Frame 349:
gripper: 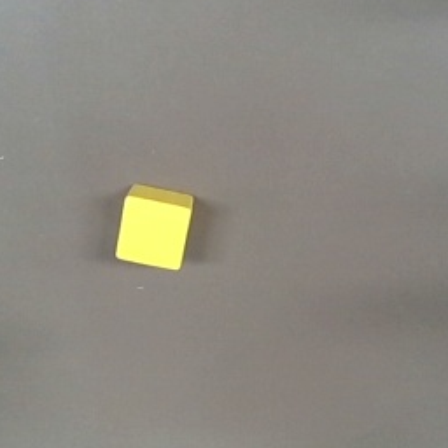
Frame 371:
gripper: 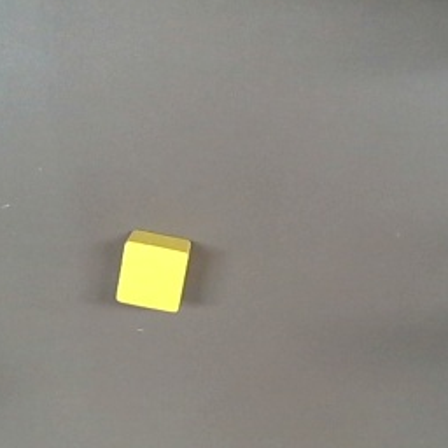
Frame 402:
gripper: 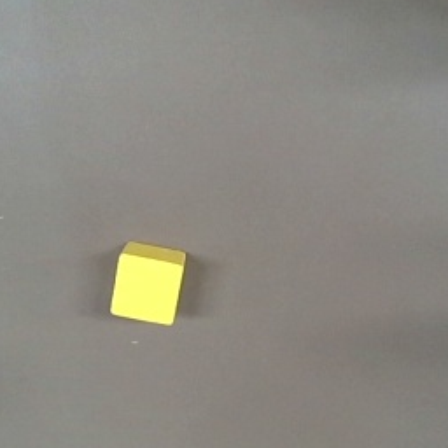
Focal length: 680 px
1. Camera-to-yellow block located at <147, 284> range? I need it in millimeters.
It's about 520 mm away.
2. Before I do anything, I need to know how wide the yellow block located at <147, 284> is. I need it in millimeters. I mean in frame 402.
51 mm, roughly.
